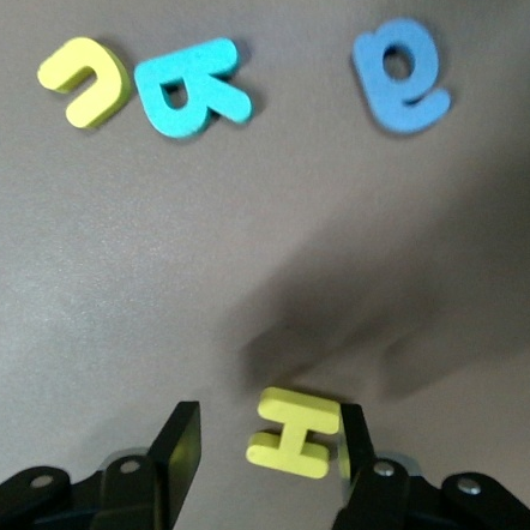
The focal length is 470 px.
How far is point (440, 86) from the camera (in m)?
0.150
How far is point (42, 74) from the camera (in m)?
0.149
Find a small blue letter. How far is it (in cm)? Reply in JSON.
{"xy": [407, 104], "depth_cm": 14.8}
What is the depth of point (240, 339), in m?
0.174
